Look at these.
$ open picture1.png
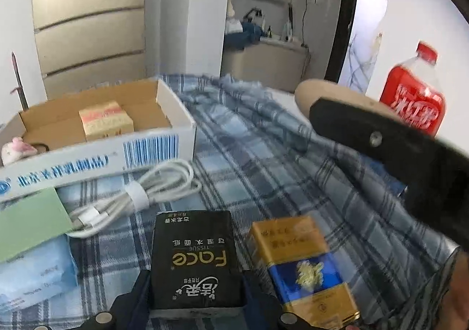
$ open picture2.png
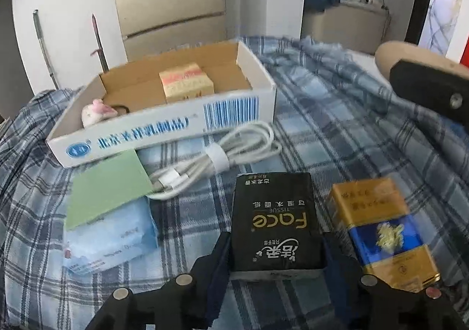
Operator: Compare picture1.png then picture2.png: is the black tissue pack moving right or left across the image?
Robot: right
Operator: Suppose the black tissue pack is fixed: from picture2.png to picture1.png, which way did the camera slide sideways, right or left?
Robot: right
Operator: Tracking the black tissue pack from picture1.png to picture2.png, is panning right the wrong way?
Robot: no
